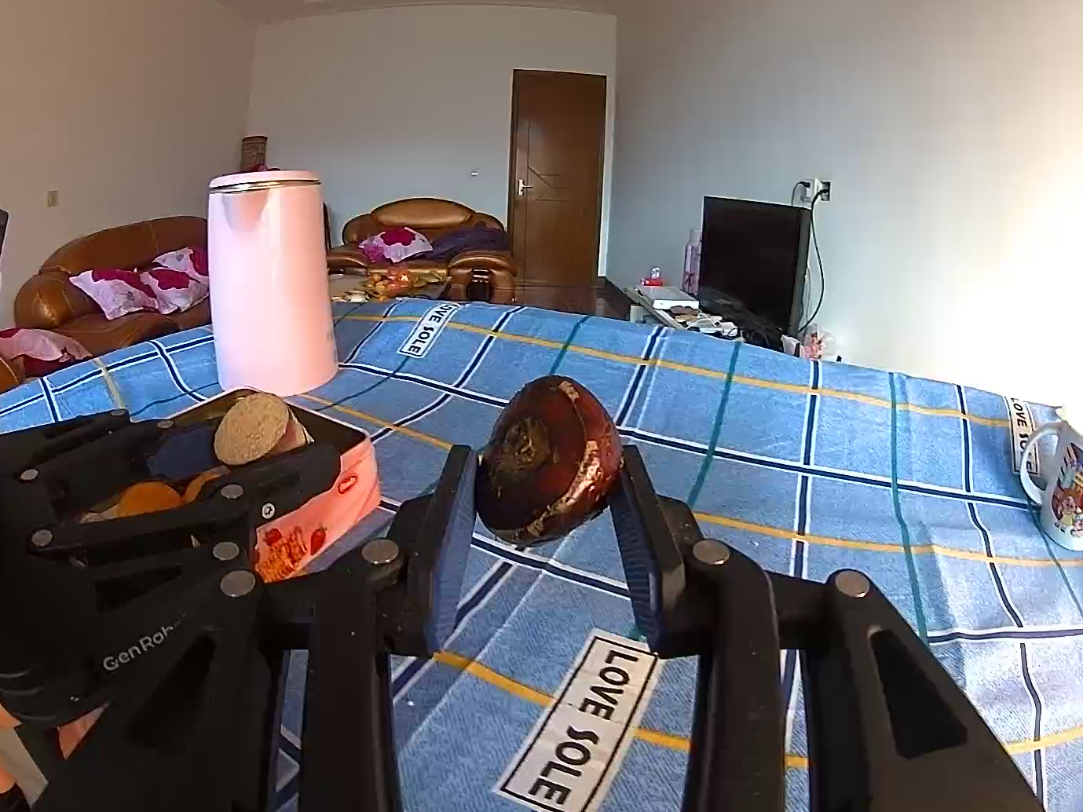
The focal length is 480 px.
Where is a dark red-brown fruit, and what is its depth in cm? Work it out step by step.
Pixel: (549, 465)
Edge pixels: (514, 543), (584, 388)
Apparent span = √((584 - 514)² + (543 - 388)²) = 170 px
Actual span ≈ 4.0 cm
Distance = focal length × actual span / apparent span = 480 × 4.0 / 170 = 11.3 cm
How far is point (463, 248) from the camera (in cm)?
357.0
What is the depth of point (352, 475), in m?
0.26
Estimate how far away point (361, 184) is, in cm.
402.5
